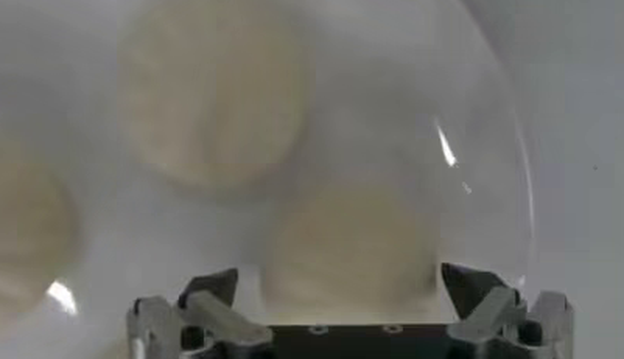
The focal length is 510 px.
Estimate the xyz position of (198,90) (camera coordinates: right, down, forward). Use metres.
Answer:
(-0.049, -0.038, 0.219)

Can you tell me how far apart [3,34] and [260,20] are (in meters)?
0.100

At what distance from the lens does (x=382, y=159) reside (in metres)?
0.239

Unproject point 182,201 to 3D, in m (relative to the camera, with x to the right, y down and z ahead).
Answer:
(-0.056, 0.009, 0.223)

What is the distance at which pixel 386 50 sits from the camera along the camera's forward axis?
8.98 inches

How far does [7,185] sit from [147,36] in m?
0.082

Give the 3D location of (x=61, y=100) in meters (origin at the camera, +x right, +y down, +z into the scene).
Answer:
(-0.101, -0.032, 0.207)

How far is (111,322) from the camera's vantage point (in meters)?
0.222

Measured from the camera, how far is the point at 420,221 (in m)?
0.241

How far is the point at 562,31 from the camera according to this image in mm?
259

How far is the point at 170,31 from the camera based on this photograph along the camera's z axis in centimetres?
21.3

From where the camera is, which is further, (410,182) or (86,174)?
(410,182)

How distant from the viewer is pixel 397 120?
23.6 cm

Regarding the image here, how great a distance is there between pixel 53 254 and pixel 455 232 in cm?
17.9

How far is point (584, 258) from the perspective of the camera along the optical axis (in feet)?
0.896

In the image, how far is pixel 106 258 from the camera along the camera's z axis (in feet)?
0.718

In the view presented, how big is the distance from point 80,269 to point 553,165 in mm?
232

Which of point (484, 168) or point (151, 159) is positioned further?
point (484, 168)

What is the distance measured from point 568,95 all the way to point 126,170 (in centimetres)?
22.0

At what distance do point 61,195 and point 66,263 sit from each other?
0.095ft
